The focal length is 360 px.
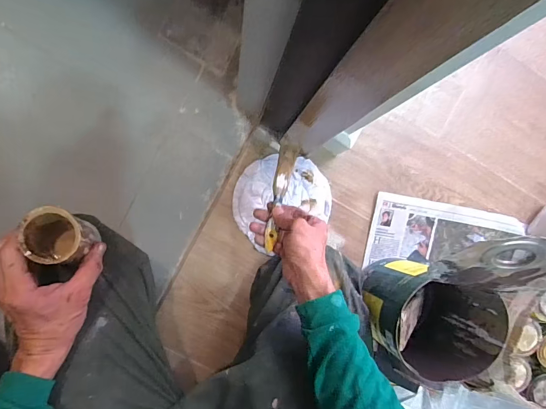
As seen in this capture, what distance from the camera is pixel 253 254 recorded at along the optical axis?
26.67 inches

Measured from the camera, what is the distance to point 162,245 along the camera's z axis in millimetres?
680

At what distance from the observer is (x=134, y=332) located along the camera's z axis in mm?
431

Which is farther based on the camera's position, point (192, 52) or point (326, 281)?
point (192, 52)

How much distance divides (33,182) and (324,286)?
582 millimetres

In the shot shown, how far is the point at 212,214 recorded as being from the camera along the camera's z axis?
67.4 cm

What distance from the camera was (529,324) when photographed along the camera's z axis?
651 mm

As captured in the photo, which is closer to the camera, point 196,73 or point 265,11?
point 265,11

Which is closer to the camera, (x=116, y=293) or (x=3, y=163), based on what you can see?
(x=116, y=293)

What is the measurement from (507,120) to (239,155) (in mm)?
532

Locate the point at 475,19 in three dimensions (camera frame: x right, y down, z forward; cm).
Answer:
(10.8, -9.7, 21.2)

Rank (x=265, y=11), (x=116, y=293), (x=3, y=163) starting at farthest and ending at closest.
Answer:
1. (x=3, y=163)
2. (x=116, y=293)
3. (x=265, y=11)

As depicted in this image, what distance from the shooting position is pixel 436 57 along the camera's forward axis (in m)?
0.26

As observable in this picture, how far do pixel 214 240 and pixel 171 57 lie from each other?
0.35 metres

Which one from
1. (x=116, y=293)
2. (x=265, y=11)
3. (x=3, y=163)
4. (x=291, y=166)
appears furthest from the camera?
(x=3, y=163)

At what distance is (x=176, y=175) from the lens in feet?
2.27

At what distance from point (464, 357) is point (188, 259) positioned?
502 mm

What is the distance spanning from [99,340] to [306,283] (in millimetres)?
257

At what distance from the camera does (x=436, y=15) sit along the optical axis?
0.732 feet

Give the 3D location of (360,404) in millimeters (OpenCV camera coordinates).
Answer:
(93, 216, 364)

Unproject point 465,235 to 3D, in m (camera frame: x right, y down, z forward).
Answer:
(0.385, 0.068, 0.737)

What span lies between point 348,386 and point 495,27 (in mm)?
341

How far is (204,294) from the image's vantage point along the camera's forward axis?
66.8 centimetres
